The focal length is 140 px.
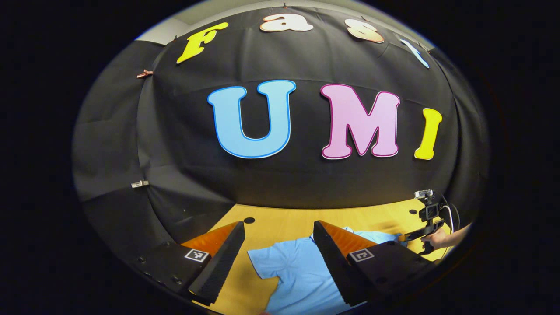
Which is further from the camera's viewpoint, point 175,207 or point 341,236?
point 175,207

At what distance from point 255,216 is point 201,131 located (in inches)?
19.91

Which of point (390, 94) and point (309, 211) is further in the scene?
point (309, 211)

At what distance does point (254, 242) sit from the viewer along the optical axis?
17.68 inches

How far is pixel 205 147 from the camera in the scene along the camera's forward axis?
1.797ft

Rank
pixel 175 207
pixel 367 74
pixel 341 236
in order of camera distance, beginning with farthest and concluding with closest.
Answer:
pixel 175 207 > pixel 367 74 > pixel 341 236

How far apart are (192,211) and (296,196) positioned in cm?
57.3

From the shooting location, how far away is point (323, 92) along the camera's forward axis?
421 millimetres

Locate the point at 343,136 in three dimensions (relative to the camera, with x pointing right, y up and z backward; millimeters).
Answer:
(216, 99, -470)

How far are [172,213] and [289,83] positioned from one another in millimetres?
901

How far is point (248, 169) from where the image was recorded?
57.3 cm

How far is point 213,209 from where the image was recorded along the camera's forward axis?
671 millimetres

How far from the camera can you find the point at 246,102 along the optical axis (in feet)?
1.512

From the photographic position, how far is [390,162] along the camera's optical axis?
482 mm

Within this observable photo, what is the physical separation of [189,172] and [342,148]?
0.722 meters

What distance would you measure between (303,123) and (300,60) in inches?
10.99

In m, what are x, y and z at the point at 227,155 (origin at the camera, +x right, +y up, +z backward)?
(-0.229, 0.022, -0.551)

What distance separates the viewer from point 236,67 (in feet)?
1.351

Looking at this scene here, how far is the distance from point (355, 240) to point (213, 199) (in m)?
0.739

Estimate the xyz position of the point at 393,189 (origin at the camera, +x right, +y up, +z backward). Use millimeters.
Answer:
(562, -164, -537)

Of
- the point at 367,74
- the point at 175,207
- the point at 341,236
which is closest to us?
the point at 341,236

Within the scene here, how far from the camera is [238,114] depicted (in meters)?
0.475
